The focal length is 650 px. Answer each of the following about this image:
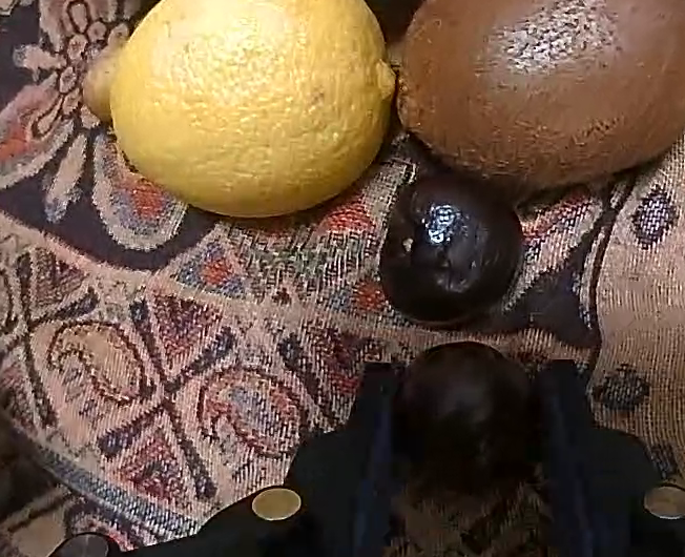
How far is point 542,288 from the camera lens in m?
0.129

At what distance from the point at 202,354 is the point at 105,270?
1.44 inches

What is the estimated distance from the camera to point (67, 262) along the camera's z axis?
15.9 cm

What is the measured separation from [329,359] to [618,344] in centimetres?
5.9

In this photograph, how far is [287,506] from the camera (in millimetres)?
84

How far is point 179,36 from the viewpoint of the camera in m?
0.114

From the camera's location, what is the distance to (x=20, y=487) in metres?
0.140

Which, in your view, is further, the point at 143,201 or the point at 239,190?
the point at 143,201

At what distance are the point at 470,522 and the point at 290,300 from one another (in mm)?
59

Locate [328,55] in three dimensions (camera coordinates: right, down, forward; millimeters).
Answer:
(-3, -40, 112)

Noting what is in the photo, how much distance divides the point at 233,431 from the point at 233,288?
0.104 feet

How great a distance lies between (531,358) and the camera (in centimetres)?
12.5

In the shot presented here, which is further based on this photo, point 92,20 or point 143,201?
point 92,20

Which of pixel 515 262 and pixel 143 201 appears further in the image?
pixel 143 201

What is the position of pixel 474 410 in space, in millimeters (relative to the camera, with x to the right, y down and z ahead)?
(22, 22, 106)

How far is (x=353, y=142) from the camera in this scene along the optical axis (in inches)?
4.81

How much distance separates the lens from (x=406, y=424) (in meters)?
0.112

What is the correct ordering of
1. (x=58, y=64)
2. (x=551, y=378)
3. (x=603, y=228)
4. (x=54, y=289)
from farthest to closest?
(x=58, y=64) > (x=54, y=289) > (x=603, y=228) > (x=551, y=378)

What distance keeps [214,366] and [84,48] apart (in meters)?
0.111

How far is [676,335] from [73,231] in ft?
0.484

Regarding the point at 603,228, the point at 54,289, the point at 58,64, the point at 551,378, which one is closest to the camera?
the point at 551,378

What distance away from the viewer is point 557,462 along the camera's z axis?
0.305 feet

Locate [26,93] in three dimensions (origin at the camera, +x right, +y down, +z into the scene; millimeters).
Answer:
(-103, -55, 183)
